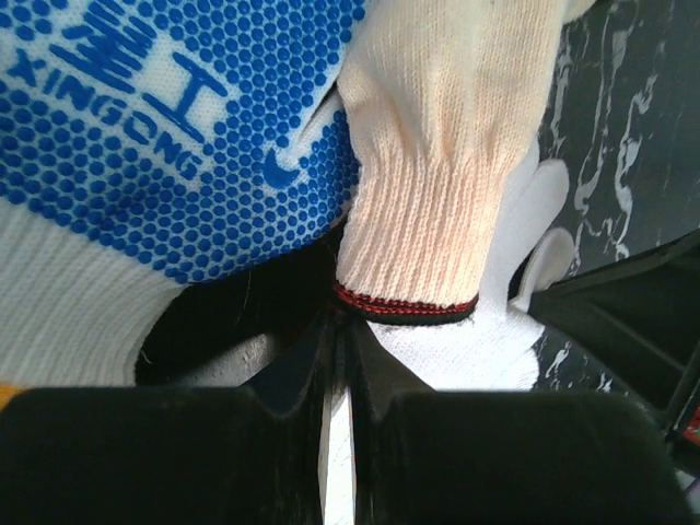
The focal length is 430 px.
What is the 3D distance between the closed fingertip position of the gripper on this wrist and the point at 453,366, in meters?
0.065

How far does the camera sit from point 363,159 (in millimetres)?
127

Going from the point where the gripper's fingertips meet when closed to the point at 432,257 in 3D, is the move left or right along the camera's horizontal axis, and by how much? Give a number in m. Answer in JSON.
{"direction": "right", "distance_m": 0.030}

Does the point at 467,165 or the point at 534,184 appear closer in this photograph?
the point at 467,165

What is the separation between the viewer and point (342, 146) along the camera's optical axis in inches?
5.24

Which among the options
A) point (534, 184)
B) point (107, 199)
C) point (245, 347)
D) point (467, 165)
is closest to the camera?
point (107, 199)

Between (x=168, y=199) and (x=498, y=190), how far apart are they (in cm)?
9.8

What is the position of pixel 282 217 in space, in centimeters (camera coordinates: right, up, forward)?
(-1.7, 1.5, 12.7)

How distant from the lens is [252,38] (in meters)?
0.112

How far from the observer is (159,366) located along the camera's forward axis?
5.29 inches

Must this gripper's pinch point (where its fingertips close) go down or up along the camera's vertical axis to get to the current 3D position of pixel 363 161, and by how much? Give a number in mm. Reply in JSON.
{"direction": "up", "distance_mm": 50}

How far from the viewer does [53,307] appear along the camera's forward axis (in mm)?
100

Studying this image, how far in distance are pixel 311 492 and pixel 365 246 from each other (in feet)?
0.258

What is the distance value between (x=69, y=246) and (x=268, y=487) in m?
0.084

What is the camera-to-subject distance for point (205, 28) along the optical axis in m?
0.106

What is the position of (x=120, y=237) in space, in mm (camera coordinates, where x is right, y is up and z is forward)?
(-55, 7, 107)

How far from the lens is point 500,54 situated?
12.0 cm

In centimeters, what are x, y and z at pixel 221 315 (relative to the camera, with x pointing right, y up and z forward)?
(-4.0, -1.6, 14.1)

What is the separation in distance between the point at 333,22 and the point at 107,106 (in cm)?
6.5

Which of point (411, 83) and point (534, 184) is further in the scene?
point (534, 184)

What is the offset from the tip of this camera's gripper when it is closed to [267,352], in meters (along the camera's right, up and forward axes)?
(-0.026, -0.012, 0.004)

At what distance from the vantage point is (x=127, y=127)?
10.2 cm

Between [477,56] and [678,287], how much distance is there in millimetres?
121

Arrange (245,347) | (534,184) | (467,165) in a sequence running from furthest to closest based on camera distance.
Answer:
(534,184) > (245,347) > (467,165)

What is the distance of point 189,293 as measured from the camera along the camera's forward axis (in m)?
0.134

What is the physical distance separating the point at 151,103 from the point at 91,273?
4.4cm
